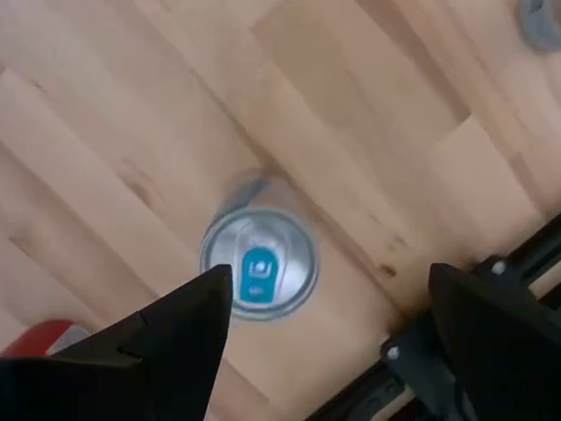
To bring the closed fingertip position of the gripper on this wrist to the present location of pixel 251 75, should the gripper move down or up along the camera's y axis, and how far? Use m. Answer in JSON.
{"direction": "up", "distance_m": 0.115}

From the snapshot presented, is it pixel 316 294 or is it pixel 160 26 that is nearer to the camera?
pixel 160 26

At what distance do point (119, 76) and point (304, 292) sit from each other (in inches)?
8.10

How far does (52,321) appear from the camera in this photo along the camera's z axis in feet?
0.989

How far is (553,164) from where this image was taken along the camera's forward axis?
11.63 inches

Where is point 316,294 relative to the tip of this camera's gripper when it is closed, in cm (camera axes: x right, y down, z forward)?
(1.4, 4.9, 20.1)

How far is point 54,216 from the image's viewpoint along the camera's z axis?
0.286 meters

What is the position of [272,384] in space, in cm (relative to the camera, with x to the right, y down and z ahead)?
(-0.6, 15.0, 32.6)

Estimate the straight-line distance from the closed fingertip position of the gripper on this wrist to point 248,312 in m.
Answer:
0.067

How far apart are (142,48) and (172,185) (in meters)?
0.096

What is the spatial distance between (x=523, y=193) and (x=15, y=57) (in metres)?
0.389

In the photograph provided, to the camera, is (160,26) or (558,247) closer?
(160,26)

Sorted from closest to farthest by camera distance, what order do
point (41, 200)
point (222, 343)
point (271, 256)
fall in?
point (222, 343)
point (271, 256)
point (41, 200)

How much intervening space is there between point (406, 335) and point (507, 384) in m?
0.243

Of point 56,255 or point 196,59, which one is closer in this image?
point 196,59

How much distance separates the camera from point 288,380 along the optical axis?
12.84 inches

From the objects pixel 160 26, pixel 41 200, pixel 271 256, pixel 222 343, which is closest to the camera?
pixel 222 343

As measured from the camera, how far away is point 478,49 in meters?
0.274

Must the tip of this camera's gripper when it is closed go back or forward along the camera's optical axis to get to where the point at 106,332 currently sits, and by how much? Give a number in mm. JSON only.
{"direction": "back", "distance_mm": 41}

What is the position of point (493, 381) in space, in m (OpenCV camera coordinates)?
(0.044, 0.035, 0.075)

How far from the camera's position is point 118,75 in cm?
26.7

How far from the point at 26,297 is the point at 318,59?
0.937 feet

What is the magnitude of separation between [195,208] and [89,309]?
0.118 m

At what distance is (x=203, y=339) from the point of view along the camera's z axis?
0.083 meters

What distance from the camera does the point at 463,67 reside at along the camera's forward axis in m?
0.276

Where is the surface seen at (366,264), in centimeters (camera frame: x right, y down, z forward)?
(7.0, 4.4, 30.6)

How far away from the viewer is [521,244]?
0.308m
